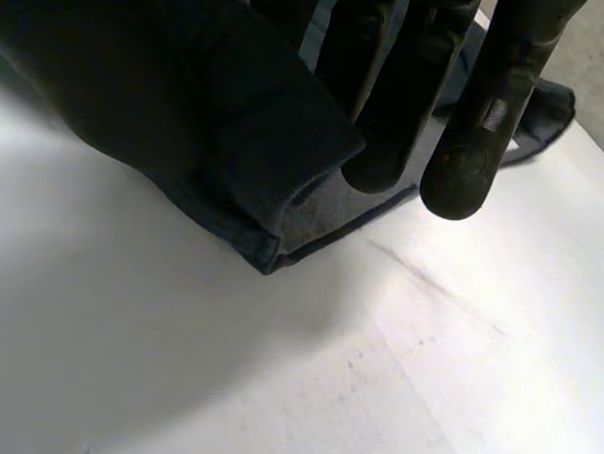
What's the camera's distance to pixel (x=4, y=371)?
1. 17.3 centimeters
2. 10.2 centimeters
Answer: 2. 10.2 centimeters
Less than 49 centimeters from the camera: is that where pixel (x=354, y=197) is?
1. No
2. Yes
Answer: 2. Yes
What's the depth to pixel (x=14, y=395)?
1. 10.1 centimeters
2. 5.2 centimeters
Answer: 1. 10.1 centimeters
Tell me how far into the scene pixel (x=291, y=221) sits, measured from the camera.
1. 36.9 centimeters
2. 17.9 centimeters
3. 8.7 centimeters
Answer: 2. 17.9 centimeters
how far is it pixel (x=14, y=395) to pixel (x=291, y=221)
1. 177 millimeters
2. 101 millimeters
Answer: 2. 101 millimeters
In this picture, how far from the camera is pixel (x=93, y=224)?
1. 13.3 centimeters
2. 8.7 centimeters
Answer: 1. 13.3 centimeters
